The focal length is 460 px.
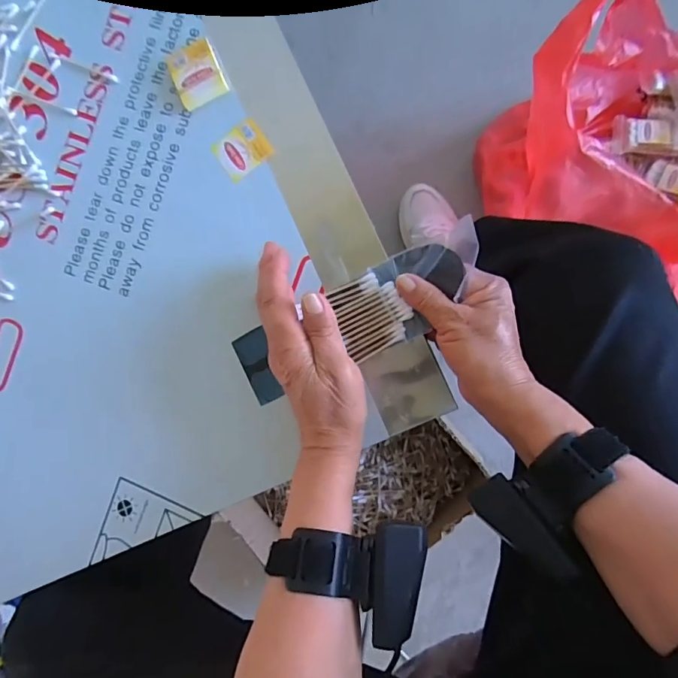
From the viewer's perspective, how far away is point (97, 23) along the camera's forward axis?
1.352ft

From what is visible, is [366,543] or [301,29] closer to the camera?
[366,543]

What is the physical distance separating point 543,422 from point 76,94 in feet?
1.553

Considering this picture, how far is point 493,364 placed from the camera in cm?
30.5

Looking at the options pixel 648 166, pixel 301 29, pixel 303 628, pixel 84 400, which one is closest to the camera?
pixel 303 628

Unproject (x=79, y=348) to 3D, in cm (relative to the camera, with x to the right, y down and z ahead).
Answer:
(-23.5, 0.9, 41.8)

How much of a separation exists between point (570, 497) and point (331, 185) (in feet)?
0.927

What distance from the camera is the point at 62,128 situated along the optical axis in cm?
41.8

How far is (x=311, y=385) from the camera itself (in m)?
0.298

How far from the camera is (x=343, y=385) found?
299mm

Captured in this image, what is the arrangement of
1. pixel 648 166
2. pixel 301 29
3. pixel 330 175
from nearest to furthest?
pixel 330 175 → pixel 648 166 → pixel 301 29

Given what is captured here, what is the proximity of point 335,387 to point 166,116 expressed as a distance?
0.953 feet

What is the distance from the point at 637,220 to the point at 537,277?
354 millimetres

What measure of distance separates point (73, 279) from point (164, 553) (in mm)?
346

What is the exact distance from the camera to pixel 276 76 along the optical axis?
38.2 centimetres

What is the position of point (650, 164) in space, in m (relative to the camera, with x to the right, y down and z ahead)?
(0.458, -0.257, 0.679)

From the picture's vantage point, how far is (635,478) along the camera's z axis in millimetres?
259

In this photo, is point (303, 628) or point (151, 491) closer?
point (303, 628)

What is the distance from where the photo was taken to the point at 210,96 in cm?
39.2

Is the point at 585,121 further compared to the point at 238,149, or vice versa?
the point at 585,121

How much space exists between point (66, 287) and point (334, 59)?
2.311 feet

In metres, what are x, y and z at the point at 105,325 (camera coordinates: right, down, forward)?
(-0.208, -0.012, 0.412)

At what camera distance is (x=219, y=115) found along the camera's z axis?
0.393 meters
